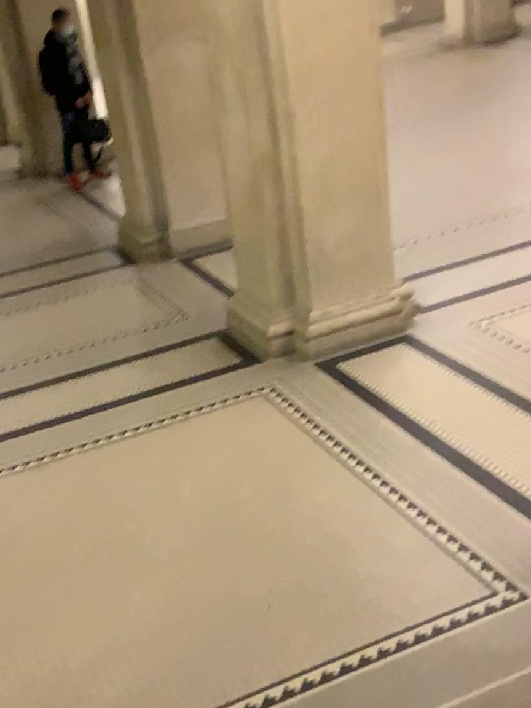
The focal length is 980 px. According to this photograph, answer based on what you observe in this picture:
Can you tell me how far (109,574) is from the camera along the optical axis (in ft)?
14.2

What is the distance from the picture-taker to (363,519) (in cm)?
448

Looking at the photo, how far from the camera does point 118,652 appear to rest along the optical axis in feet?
12.5

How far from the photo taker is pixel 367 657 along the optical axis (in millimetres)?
3632

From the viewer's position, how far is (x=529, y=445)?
479 centimetres

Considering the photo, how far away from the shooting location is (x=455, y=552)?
4150mm
